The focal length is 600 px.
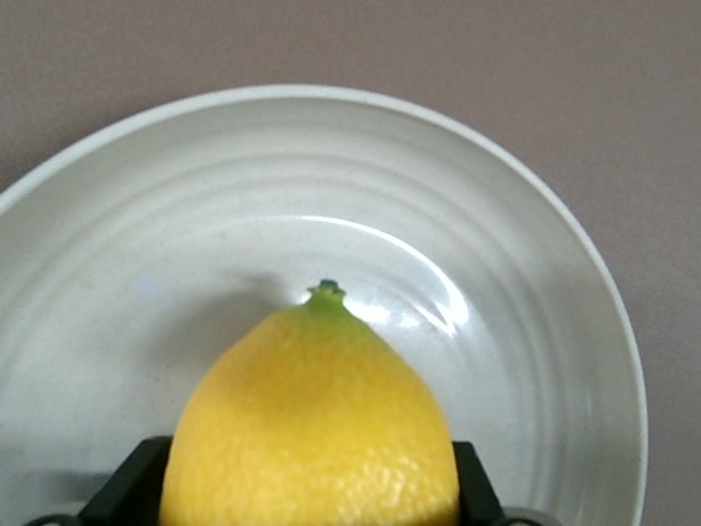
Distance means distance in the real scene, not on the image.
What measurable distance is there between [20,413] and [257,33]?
0.356 ft

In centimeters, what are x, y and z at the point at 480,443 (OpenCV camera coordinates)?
(3.8, 5.3, 17.6)

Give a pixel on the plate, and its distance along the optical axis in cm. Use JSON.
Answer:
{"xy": [76, 280], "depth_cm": 13.2}

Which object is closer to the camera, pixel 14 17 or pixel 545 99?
pixel 14 17

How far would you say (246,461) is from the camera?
4.26 inches

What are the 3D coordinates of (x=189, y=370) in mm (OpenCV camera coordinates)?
(-39, 26, 146)

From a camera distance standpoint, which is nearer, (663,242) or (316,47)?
(316,47)

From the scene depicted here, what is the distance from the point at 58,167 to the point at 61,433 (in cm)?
6.1

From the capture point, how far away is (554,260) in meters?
0.166

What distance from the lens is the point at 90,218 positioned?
0.130m

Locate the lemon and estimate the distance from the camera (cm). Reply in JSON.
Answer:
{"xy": [307, 464], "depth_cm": 10.7}

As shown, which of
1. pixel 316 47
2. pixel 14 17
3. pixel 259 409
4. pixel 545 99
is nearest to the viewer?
pixel 259 409

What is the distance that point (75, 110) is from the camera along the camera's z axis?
0.143m

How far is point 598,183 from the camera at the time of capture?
195 mm

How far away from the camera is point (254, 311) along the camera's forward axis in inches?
5.90

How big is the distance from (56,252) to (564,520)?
0.517ft

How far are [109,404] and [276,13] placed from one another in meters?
0.108

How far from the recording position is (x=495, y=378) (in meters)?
0.174

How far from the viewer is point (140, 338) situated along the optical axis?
140 mm
